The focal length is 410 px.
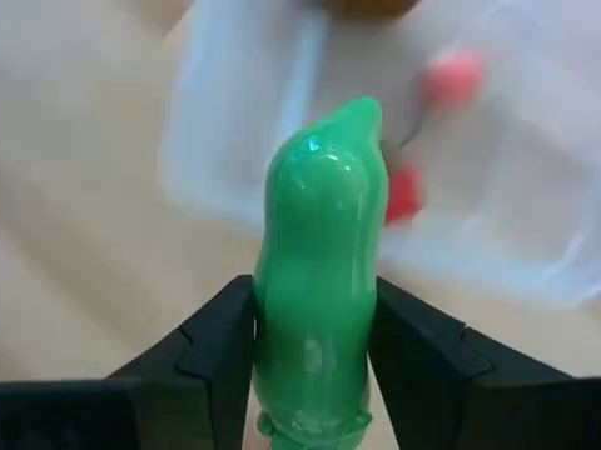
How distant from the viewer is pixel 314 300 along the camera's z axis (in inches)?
3.47

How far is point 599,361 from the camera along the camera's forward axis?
0.692 feet

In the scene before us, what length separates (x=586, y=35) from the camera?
0.212 m

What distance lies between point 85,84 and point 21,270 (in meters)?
0.116

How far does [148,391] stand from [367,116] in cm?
8.3

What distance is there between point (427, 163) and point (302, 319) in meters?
0.156

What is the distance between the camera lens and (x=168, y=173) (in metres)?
0.226

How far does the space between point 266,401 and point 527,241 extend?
0.571 ft

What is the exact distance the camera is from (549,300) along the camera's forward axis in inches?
8.38

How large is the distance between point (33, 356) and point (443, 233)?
0.244 m

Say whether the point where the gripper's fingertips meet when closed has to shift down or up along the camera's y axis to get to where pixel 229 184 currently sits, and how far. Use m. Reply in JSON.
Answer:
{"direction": "up", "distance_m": 0.041}

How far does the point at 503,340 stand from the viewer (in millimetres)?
214

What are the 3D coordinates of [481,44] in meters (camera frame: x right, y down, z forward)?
(0.095, -0.095, 0.217)

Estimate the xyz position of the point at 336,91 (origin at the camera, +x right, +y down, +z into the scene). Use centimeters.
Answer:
(1.9, -7.2, 22.0)

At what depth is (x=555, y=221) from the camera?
213 millimetres

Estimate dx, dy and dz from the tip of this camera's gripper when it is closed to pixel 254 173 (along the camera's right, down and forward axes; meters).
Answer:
(-0.031, -0.047, 0.113)

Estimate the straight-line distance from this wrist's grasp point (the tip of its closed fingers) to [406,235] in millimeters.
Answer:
120

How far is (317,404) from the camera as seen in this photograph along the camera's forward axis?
0.093 m

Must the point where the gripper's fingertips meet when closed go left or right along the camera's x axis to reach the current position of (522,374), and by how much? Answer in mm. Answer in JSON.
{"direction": "right", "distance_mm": 27}

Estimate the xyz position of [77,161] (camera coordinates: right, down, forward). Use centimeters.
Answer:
(-13.0, -3.7, 23.0)

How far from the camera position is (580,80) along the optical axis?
0.212 metres

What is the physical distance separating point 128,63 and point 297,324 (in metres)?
0.206
